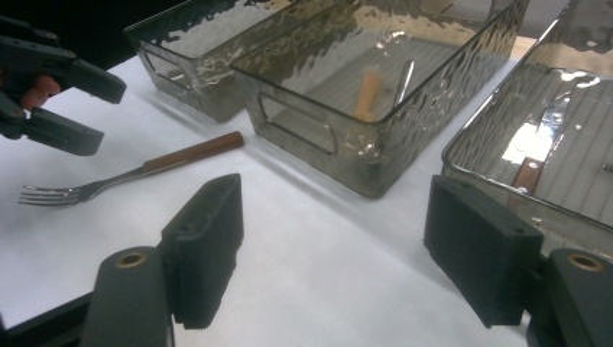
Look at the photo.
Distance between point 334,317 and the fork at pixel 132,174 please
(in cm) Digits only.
23.1
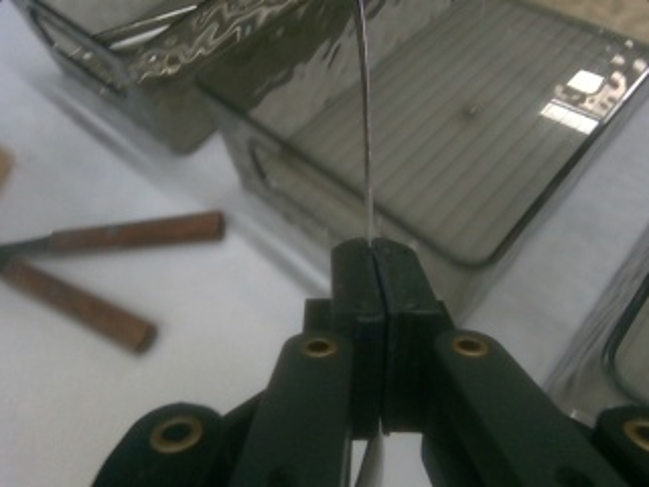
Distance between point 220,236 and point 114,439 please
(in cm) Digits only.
10.8
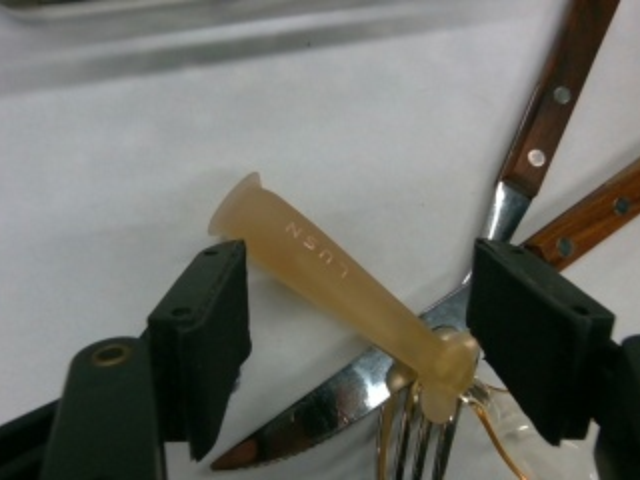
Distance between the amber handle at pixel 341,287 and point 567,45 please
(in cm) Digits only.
12.5
